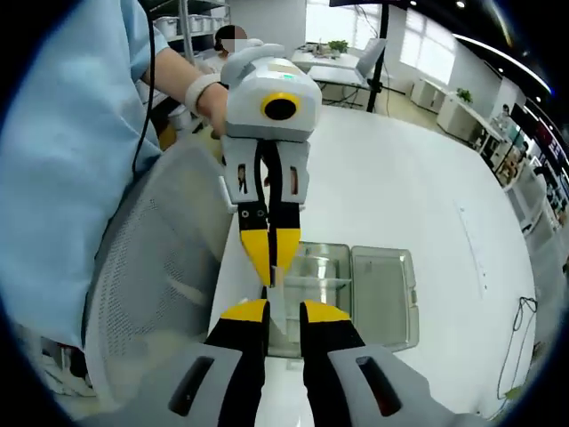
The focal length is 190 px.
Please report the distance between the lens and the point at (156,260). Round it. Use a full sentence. Seen from the camera, the point at (156,260) lies at a depth of 23 centimeters.
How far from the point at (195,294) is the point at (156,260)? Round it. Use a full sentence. The distance separating the point at (156,260) and the point at (195,294) is roughly 9 centimeters.
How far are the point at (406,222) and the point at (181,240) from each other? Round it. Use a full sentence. In the real scene, the point at (406,222) and the point at (181,240) are separated by 43 centimeters, point to point.
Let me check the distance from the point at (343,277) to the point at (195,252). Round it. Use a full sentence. The direct distance between the point at (343,277) and the point at (195,252) works out to 25 centimeters.
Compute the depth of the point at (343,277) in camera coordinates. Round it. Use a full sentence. The distance between the camera and the point at (343,277) comes out to 26 centimeters.
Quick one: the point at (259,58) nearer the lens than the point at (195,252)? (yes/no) Yes
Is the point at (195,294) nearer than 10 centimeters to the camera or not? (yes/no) No
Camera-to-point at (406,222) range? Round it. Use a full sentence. In this image, the depth of the point at (406,222) is roughly 33 centimeters.
